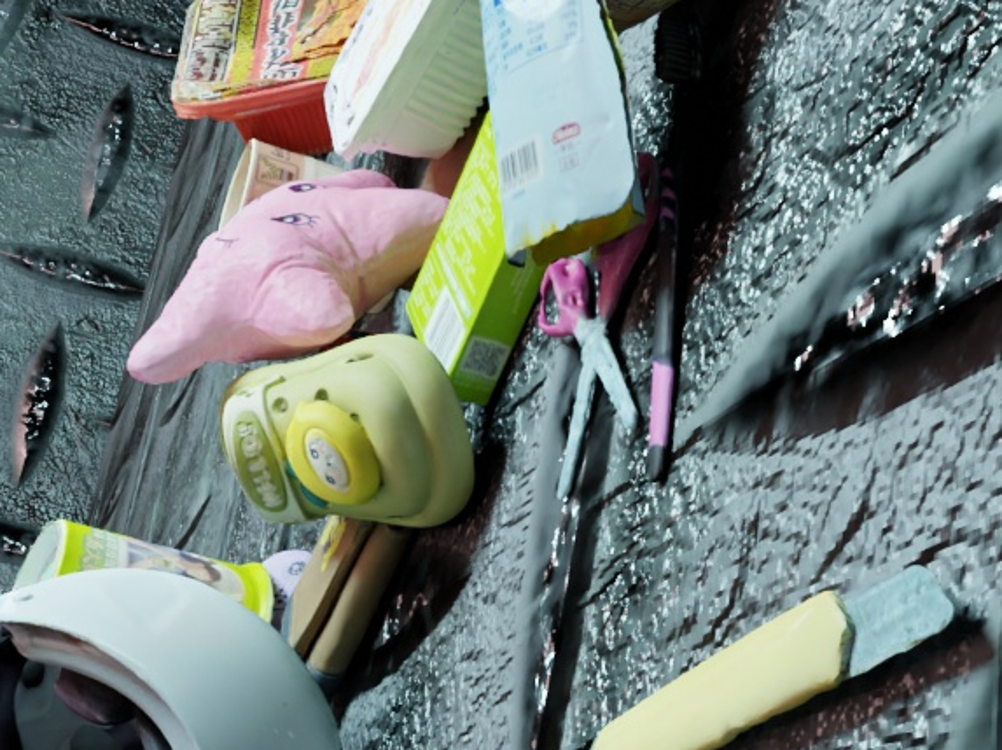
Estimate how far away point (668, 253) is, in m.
0.554
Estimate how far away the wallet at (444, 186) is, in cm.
84.5
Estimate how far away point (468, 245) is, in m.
0.710
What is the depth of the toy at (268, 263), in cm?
84.2
